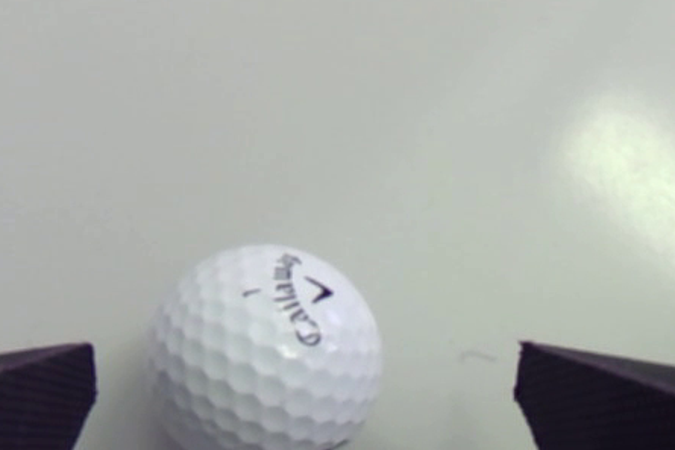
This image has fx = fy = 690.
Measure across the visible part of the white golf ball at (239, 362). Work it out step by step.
Physical size ≈ 4.0 cm
Endpoints: (149, 362), (383, 362)
Size in the image = 383 - 149 = 234 px
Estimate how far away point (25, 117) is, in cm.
17.3
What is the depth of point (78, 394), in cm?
10.2
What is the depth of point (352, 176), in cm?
16.3
